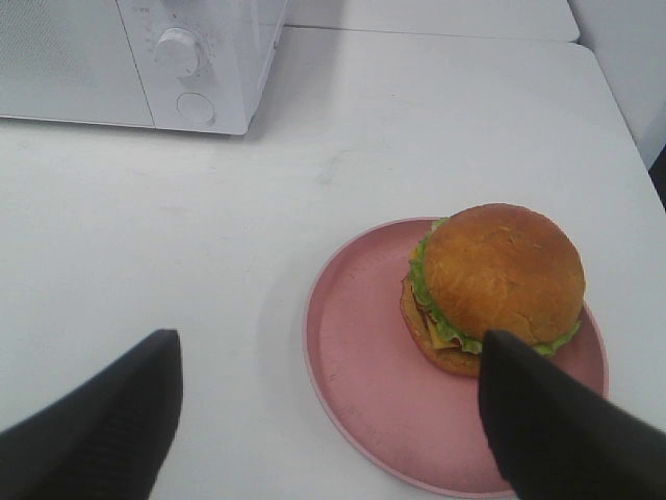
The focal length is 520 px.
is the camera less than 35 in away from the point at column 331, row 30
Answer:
yes
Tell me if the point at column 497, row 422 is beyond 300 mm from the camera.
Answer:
no
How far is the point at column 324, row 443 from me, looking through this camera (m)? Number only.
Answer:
0.344
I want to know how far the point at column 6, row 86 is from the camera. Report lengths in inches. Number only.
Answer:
19.9
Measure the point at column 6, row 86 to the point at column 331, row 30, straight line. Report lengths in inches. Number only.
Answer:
15.2
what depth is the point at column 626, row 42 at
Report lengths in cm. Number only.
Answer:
59.2
